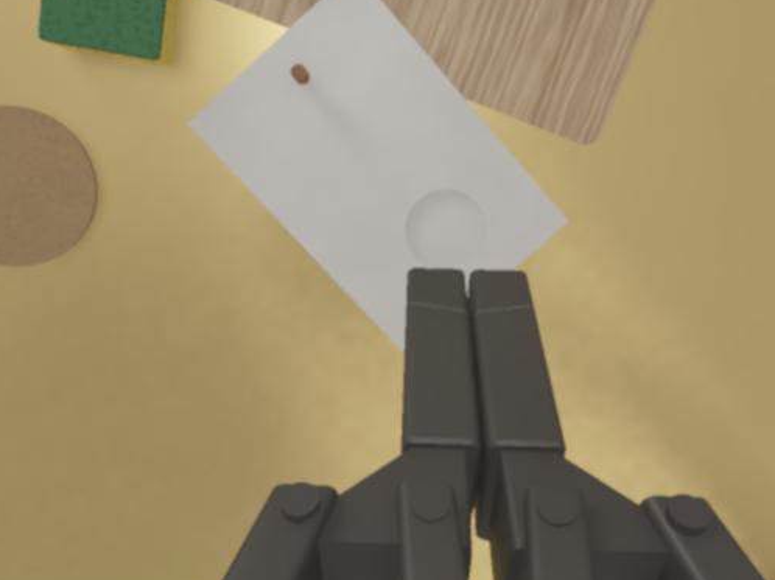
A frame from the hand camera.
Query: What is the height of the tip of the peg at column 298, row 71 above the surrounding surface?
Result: 0.027 m
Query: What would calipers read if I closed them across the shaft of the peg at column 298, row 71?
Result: 0.010 m
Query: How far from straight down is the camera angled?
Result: 12°
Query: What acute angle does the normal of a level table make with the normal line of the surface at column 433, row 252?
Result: 0°
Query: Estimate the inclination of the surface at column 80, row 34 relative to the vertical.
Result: 90°
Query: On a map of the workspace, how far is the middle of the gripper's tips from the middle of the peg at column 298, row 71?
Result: 0.096 m
